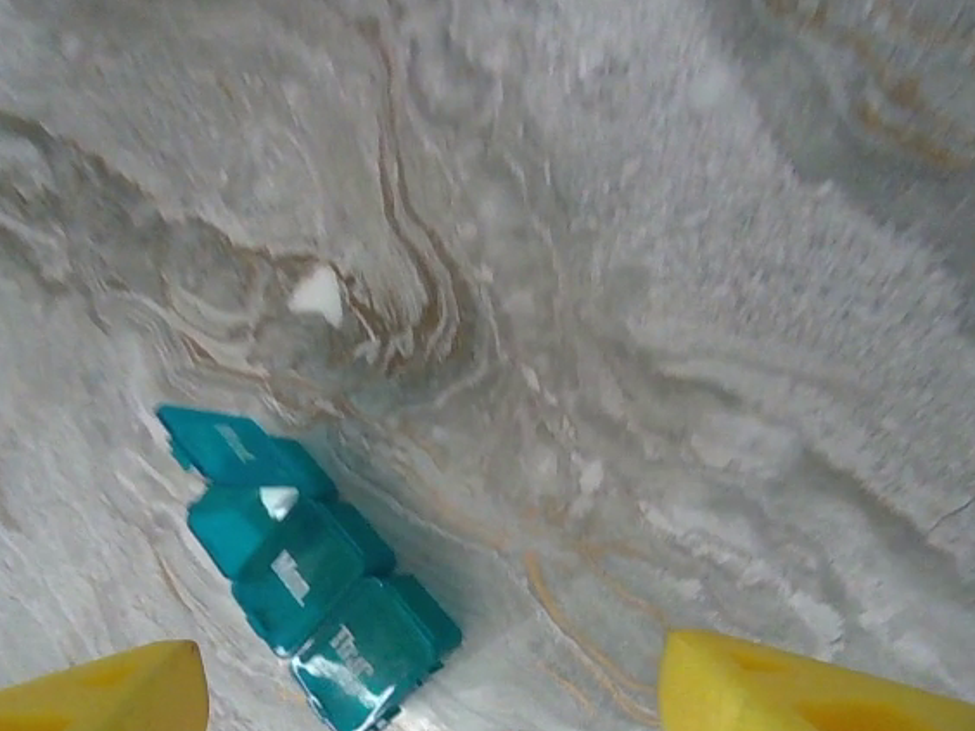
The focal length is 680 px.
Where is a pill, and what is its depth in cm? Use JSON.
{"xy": [317, 294], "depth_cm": 22.2}
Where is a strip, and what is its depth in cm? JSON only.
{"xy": [310, 576], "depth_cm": 18.5}
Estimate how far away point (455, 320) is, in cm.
20.0
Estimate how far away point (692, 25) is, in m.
0.179
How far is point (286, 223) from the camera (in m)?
0.230
